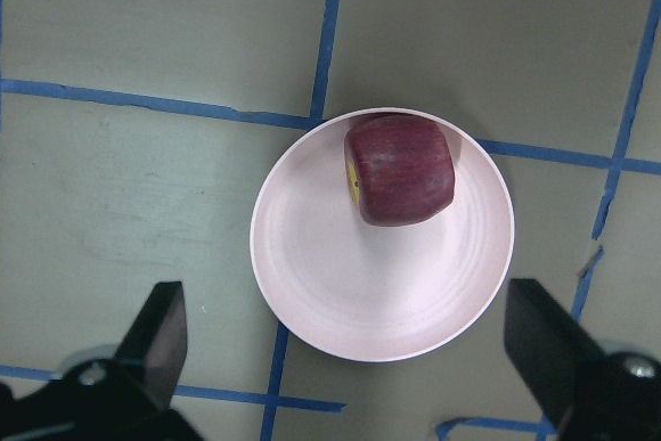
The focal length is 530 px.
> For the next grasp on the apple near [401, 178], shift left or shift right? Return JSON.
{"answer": "right"}
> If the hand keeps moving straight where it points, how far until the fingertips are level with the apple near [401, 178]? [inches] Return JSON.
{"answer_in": 7.2}
